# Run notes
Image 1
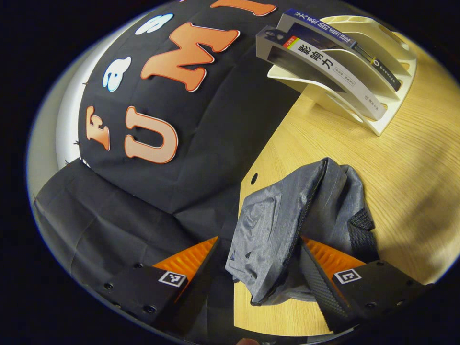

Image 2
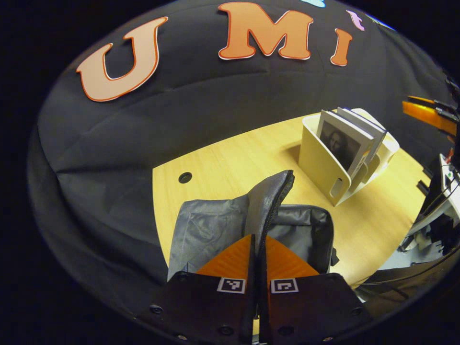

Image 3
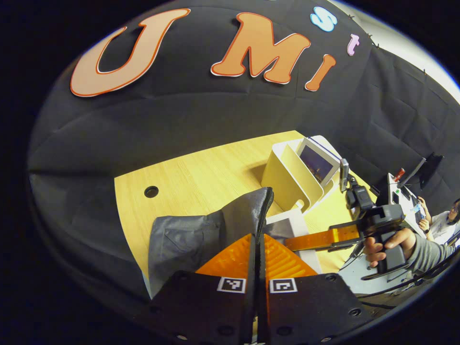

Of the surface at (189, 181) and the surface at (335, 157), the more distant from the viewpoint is the surface at (189, 181).
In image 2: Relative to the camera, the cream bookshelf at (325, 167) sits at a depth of 36.9 centimetres.
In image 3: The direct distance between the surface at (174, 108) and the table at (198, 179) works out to 31.9 centimetres.
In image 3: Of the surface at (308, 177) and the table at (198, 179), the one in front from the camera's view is the surface at (308, 177).
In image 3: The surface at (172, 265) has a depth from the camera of 32.6 centimetres.
